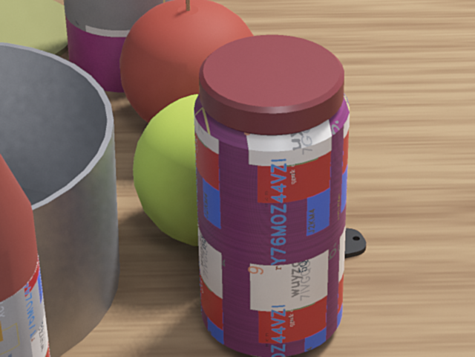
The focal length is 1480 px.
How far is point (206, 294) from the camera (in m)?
0.722
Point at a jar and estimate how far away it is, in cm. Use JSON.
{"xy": [272, 193], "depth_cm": 66.1}
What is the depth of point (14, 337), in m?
0.602
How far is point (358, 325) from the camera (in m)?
0.746
